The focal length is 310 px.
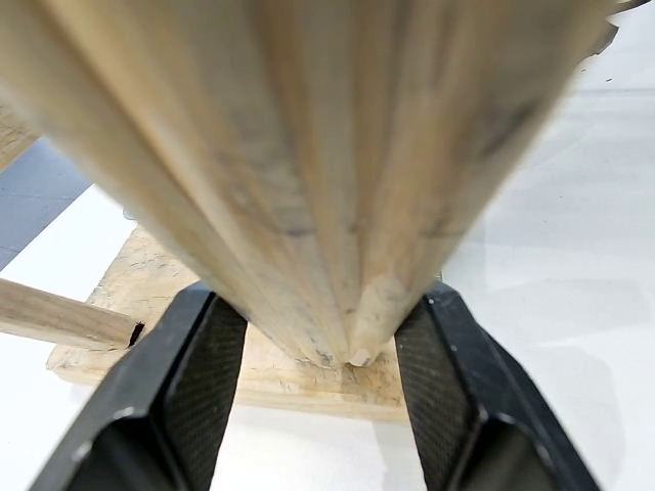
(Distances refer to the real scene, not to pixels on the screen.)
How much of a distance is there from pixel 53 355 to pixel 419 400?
0.636 ft

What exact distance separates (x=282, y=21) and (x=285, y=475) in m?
0.14

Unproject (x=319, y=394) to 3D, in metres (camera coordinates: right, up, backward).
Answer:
(-0.003, -0.051, -0.119)

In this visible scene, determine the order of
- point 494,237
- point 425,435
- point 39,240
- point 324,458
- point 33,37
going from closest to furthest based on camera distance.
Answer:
point 33,37
point 425,435
point 324,458
point 494,237
point 39,240

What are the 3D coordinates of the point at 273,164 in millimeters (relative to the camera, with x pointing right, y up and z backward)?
(-7, 13, -42)

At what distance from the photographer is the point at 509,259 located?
157mm

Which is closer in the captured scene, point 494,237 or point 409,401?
point 409,401

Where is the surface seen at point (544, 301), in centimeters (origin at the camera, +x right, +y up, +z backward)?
(9.7, -1.8, -13.9)

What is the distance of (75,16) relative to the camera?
0.098 feet

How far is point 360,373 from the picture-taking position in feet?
0.38

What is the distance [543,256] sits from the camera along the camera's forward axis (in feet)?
0.50

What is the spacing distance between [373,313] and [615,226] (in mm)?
156

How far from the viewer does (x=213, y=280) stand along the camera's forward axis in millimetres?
65

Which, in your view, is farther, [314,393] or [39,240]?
[39,240]

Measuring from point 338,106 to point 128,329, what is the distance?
0.17 m

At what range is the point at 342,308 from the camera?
6.8cm

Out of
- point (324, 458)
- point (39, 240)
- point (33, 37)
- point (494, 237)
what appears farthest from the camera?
point (39, 240)

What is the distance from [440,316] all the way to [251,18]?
5.7 centimetres

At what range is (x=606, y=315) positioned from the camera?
128 mm

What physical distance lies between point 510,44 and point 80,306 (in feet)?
0.61

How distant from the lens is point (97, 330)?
15.2 centimetres

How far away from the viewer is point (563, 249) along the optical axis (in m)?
0.15

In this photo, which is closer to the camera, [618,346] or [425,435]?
[425,435]
